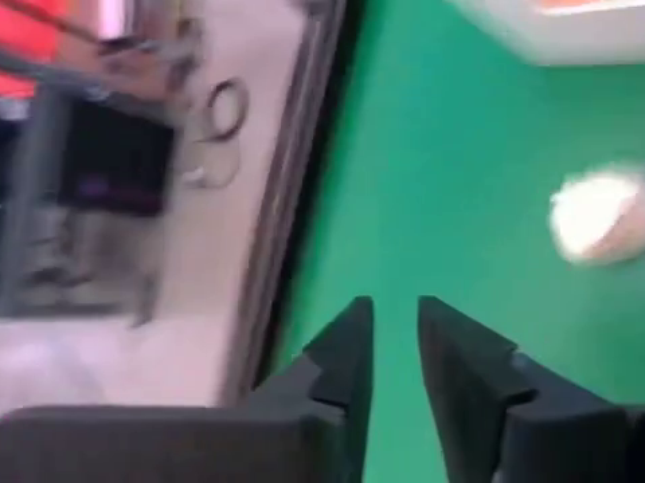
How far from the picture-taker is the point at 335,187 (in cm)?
27.3

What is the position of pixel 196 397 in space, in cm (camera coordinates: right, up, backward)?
(-55.3, -69.6, -197.2)

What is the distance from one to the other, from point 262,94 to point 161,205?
84.4 centimetres

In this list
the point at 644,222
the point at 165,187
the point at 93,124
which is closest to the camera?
the point at 644,222

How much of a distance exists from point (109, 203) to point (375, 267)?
2.190m

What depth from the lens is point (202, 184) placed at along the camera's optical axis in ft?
7.012

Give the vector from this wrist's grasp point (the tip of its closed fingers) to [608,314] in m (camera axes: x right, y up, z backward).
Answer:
(0.093, -0.008, -0.053)

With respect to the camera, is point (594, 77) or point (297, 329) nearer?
point (594, 77)

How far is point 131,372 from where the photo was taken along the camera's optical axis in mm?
2431

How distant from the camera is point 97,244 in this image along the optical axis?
2.487 meters

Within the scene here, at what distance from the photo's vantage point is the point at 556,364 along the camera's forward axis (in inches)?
6.81

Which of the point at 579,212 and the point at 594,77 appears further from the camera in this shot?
the point at 594,77

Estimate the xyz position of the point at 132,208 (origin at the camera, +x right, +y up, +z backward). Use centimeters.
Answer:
(-93.3, 16.2, -223.4)

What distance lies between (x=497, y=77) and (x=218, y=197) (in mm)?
1917

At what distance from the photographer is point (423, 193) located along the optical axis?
0.226m

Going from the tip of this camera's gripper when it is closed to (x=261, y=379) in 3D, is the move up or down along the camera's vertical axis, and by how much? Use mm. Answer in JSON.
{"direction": "down", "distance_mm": 72}

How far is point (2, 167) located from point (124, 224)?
22.80 inches

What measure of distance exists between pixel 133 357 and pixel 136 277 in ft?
1.425

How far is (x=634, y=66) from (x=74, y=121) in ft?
7.268

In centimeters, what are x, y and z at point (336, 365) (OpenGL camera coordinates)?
(0.2, -2.0, -6.9)

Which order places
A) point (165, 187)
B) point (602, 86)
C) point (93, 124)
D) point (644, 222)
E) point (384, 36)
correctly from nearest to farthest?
1. point (644, 222)
2. point (602, 86)
3. point (384, 36)
4. point (93, 124)
5. point (165, 187)

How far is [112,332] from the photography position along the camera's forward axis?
2631 mm

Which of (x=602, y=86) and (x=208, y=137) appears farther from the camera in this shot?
(x=208, y=137)

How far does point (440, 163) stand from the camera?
0.221m

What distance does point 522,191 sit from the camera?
0.622 ft

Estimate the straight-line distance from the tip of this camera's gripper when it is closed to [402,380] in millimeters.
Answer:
131

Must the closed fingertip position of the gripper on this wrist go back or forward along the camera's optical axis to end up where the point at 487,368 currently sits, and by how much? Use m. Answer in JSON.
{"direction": "back", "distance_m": 0.042}
